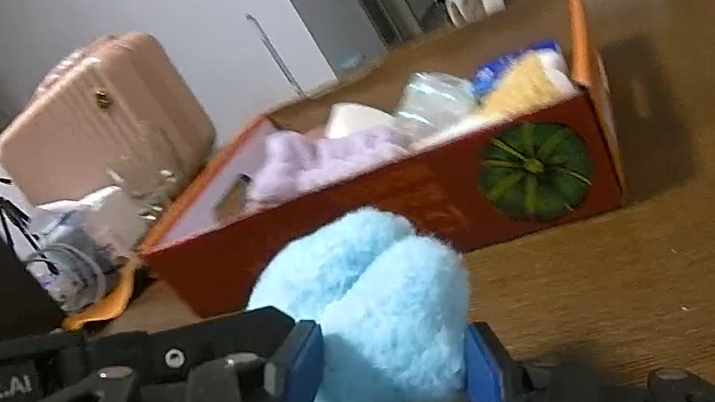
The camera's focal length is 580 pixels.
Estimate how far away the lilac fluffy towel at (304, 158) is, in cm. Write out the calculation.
True size ~ 9.4 cm
Endpoints: (252, 177), (390, 127)
Size in the image = sqrt((390 - 252)**2 + (177 - 127)**2) = 147 px
Distance = focal length * true size / size in the image = 580 * 9.4 / 147 = 37.1 cm
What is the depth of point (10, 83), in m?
3.48
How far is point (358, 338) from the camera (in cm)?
13.7
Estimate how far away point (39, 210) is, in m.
0.66
